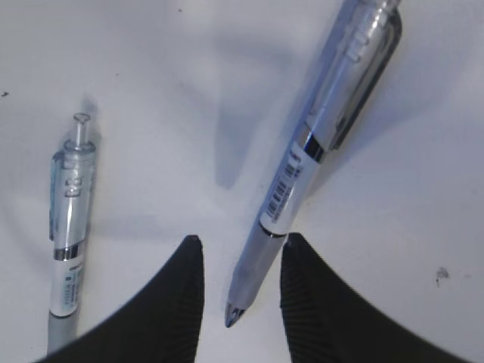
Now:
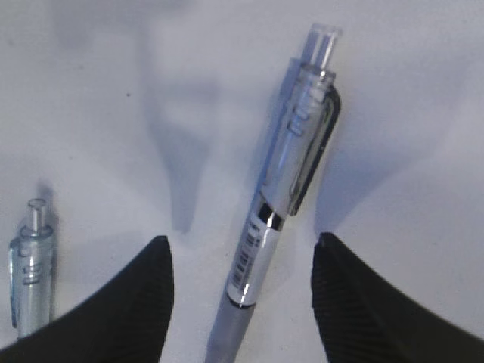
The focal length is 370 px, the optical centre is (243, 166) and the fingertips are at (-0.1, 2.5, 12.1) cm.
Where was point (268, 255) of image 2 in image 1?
[305, 186]
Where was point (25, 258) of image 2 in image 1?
[68, 170]
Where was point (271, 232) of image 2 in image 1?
[312, 163]
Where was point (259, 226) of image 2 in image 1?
[301, 156]
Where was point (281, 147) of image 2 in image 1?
[334, 74]
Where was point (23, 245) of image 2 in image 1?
[66, 157]
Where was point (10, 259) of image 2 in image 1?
[53, 172]
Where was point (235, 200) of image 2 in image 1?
[277, 129]
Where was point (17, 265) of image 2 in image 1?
[60, 178]
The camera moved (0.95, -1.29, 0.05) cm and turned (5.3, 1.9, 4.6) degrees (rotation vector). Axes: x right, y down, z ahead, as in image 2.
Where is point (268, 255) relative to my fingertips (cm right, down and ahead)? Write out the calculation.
Match in image 1: (305, 186)
Lens distortion: small
With the camera's turn undone = (305, 186) rotated by (-5.3, -1.9, -4.6) degrees = (296, 216)
Disparity in y = 216 - 255 = -39 px
Pixels from centre = 216 - 166 = 50 px
Depth = (focal length * move down - pixels from centre * move ahead) / disparity = (370 * (-1.29) - 50 * 0.05) / (-39) = (-477.3 - 2.5) / (-39) = -479.8 / (-39) = 12.3 cm
Right of the camera = (x - centre x) * depth / focal length = (268 - 243) * 12.3 / 370 = 0.8 cm
Down from the camera = (y - centre y) * depth / focal length = (255 - 166) * 12.3 / 370 = 3.0 cm
Offset = (right, down, depth) - fingertips = (0.8, 3.0, 12.3) - (-0.1, 2.5, 12.1) = (0.9, 0.5, 0.2) cm
Is that point where the fingertips would close? yes
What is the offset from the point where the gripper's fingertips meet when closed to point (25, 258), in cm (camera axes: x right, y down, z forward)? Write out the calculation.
Match in image 1: (68, 170)
Lens distortion: small
With the camera's turn undone = (68, 170) rotated by (-5.3, -1.9, -4.6) degrees = (54, 220)
Disparity in y = 220 - 258 = -38 px
Pixels from centre = 220 - 166 = 54 px
Depth = (focal length * move down - pixels from centre * move ahead) / disparity = (370 * (-1.29) - 54 * 0.05) / (-38) = (-477.3 - 2.7) / (-38) = -480 / (-38) = 12.6 cm
Right of the camera = (x - centre x) * depth / focal length = (25 - 243) * 12.6 / 370 = -7.4 cm
Down from the camera = (y - centre y) * depth / focal length = (258 - 166) * 12.6 / 370 = 3.1 cm
Offset = (right, down, depth) - fingertips = (-7.4, 3.1, 12.6) - (-0.1, 2.5, 12.1) = (-7.3, 0.6, 0.5) cm
Is that point where the fingertips would close? no
